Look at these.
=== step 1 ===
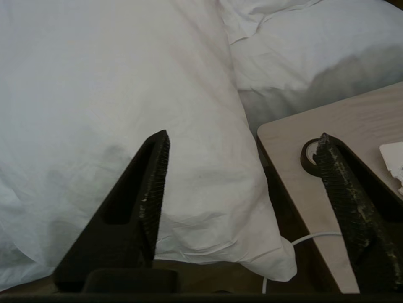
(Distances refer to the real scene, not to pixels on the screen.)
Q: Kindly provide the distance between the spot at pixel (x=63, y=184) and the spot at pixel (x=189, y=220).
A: A straight line from the spot at pixel (x=63, y=184) to the spot at pixel (x=189, y=220) would be 6.2in long.
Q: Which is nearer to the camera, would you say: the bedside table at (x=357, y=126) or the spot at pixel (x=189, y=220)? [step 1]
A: Of the bedside table at (x=357, y=126) and the spot at pixel (x=189, y=220), the lower depth value goes to the spot at pixel (x=189, y=220).
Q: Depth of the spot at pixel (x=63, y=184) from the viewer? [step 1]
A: The spot at pixel (x=63, y=184) is at a depth of 13.0in.
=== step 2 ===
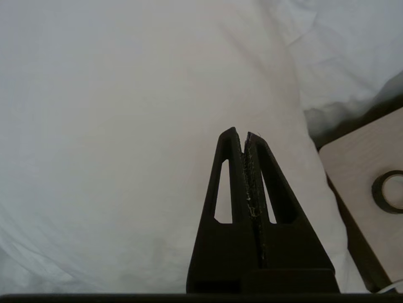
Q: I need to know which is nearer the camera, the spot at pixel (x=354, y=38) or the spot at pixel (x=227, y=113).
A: From the camera's viewpoint, the closer of the spot at pixel (x=354, y=38) and the spot at pixel (x=227, y=113) is the spot at pixel (x=227, y=113).
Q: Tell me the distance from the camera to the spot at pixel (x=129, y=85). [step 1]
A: Seen from the camera, the spot at pixel (x=129, y=85) lies at a depth of 12.9in.
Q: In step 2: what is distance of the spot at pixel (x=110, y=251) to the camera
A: In camera coordinates, the spot at pixel (x=110, y=251) has a depth of 11.1in.
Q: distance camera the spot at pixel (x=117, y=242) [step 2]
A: The distance between the lens and the spot at pixel (x=117, y=242) is 10.9in.
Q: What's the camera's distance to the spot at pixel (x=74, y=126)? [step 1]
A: The spot at pixel (x=74, y=126) appears at a camera distance of 12.8in.
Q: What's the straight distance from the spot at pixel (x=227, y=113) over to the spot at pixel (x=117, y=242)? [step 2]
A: A straight line from the spot at pixel (x=227, y=113) to the spot at pixel (x=117, y=242) would be 6.6in long.
